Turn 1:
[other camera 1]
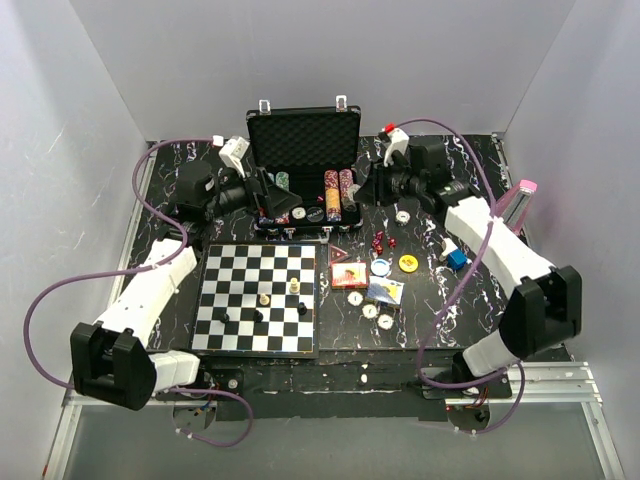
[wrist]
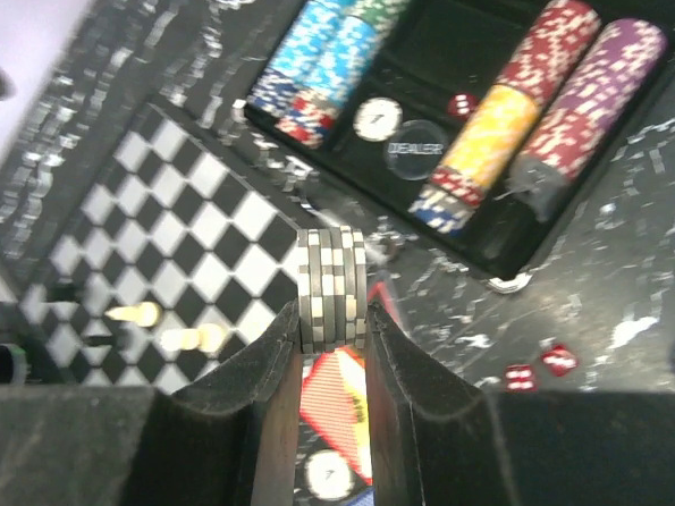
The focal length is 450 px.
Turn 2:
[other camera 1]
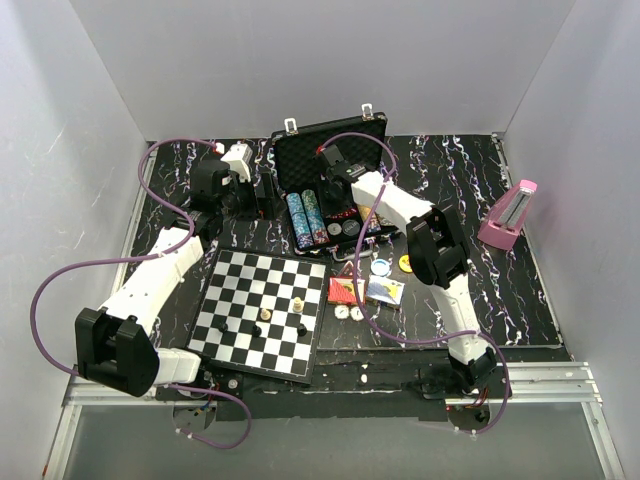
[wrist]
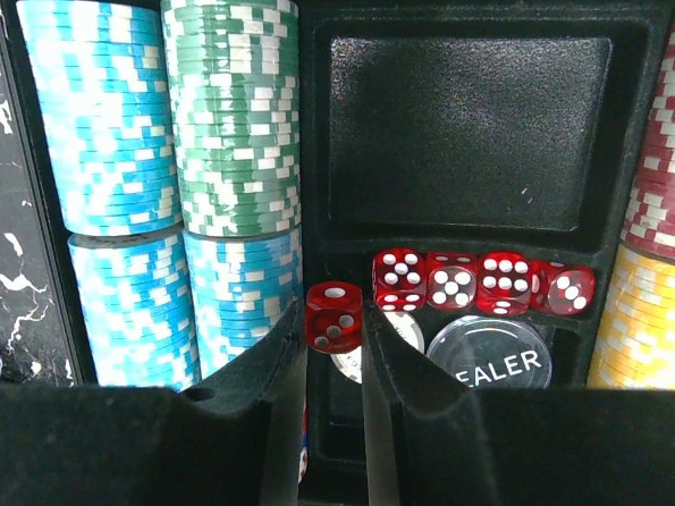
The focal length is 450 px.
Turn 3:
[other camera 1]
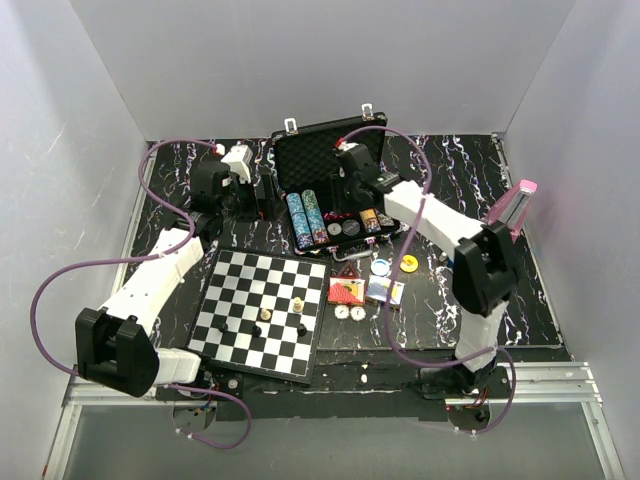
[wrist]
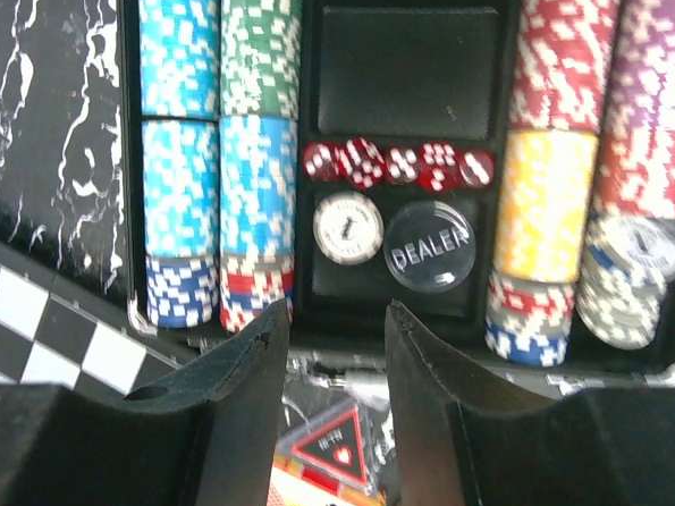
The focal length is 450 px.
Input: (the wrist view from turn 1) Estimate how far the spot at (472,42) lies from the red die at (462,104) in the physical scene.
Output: 0.066 m
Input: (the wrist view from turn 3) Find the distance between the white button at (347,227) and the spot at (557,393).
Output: Close to 0.157 m.
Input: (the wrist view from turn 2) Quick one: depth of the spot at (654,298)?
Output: The spot at (654,298) sits about 0.132 m away.
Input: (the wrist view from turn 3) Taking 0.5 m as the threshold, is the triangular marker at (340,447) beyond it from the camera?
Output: No.
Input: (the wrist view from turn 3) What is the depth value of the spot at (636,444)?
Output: 0.031 m or so.
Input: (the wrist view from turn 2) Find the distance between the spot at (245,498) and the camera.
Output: Somewhere near 0.051 m.
